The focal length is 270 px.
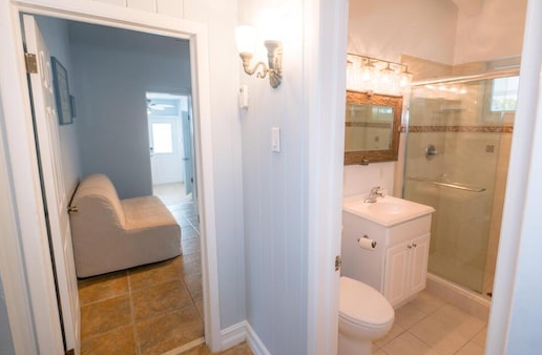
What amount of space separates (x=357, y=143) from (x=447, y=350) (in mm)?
1573

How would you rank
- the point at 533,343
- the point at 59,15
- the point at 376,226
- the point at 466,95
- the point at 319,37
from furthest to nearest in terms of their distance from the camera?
the point at 466,95
the point at 376,226
the point at 59,15
the point at 319,37
the point at 533,343

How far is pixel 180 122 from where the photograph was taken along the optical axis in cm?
777

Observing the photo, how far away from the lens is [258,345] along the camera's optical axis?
5.84 ft

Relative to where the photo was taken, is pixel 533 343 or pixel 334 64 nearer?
pixel 533 343

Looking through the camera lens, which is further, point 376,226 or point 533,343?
point 376,226

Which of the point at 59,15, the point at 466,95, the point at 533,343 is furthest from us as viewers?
the point at 466,95

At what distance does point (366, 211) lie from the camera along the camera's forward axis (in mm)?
2095

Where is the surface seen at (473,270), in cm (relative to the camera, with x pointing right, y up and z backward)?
(177, -81, -229)

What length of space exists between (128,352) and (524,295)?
221 centimetres

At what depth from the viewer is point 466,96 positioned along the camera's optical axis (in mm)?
2215

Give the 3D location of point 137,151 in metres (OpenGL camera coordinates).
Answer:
(-2.19, 0.44, -4.51)

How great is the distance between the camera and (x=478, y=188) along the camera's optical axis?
89.1 inches

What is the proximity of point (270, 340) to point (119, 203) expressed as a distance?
2488 mm

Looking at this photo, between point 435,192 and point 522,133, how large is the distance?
222 centimetres

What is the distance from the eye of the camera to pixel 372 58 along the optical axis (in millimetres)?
2069

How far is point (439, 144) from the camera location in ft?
7.99

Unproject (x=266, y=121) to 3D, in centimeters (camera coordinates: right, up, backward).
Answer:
(-2, 30, -142)

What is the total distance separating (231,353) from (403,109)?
2.39 m

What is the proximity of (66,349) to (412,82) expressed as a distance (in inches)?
122

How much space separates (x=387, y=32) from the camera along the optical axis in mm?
2099

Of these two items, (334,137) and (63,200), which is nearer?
(334,137)

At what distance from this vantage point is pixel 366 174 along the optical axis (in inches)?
90.6
